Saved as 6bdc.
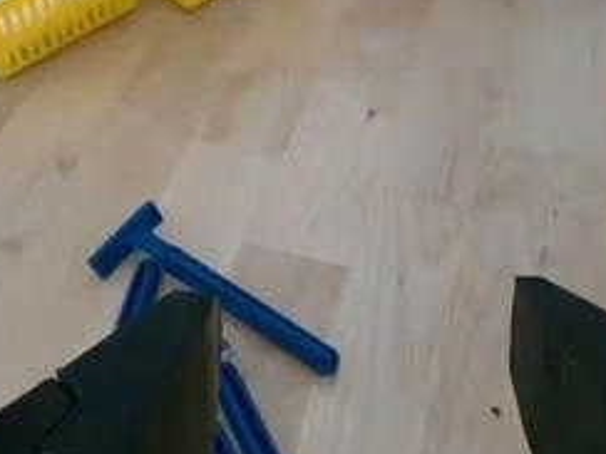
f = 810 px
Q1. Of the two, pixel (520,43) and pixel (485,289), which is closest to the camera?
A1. Should be pixel (485,289).

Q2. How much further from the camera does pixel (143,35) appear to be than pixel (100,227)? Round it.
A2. Approximately 0.08 meters.

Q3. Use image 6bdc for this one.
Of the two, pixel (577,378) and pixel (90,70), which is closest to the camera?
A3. I'd say pixel (577,378).

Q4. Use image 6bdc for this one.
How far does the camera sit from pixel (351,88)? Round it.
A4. Close to 0.42 meters.

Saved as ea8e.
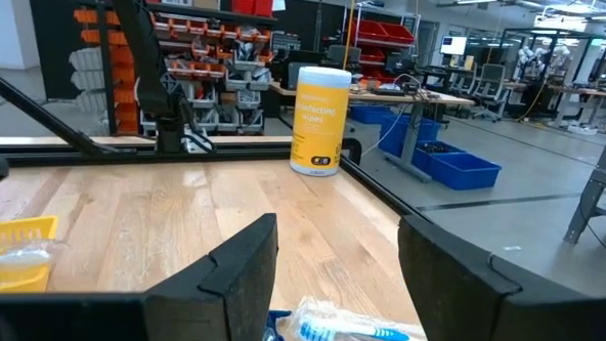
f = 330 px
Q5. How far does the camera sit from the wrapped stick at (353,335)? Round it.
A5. Looks like 0.32 meters.

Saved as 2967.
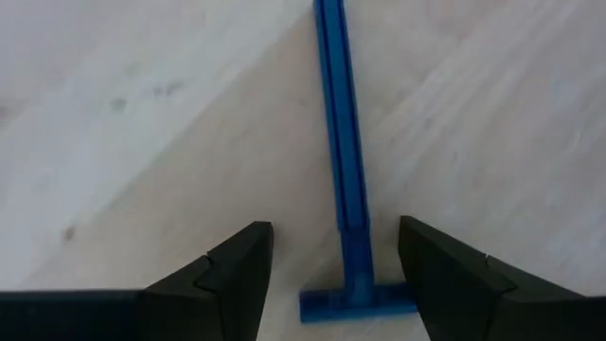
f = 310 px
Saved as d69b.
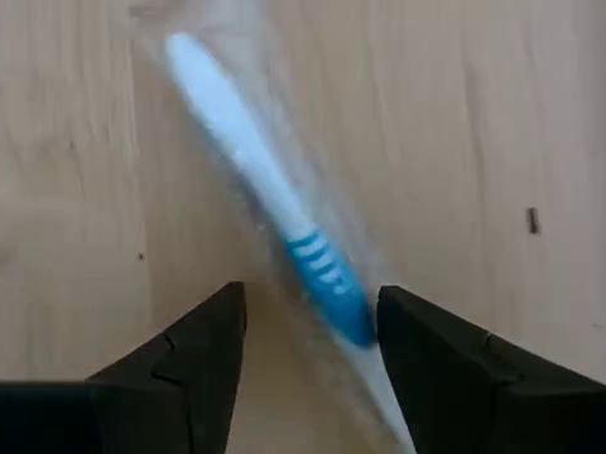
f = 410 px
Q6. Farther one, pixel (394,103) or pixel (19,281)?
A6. Pixel (394,103) is the more distant one.

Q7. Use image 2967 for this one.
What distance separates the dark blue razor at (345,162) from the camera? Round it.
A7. 0.10 meters from the camera.

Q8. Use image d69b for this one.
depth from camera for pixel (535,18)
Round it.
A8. It's roughly 0.13 meters from the lens.

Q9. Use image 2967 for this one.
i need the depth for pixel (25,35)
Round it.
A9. Close to 0.11 meters.

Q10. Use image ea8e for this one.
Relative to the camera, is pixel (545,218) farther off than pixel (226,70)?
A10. Yes.

